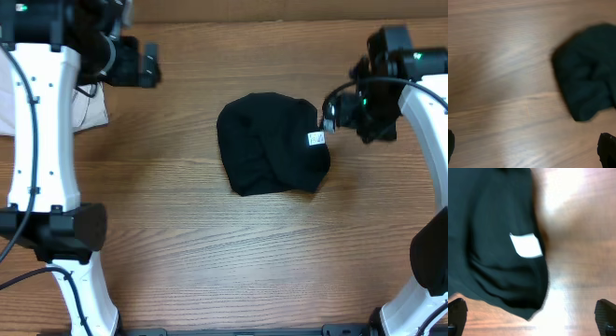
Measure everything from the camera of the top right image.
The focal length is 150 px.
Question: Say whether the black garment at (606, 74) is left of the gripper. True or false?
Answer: False.

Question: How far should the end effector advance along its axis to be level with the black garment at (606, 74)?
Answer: 9.5 in.

